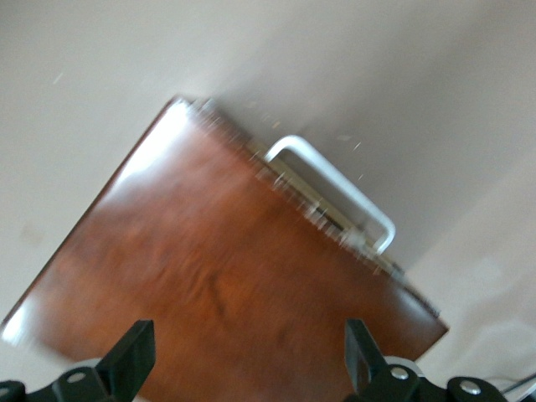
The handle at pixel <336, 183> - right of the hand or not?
Yes.
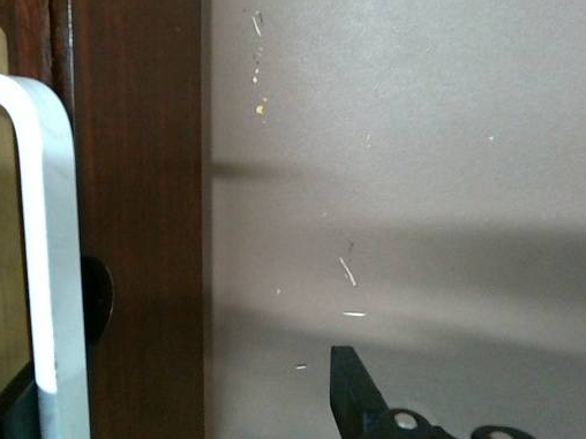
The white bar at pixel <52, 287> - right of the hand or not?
No.
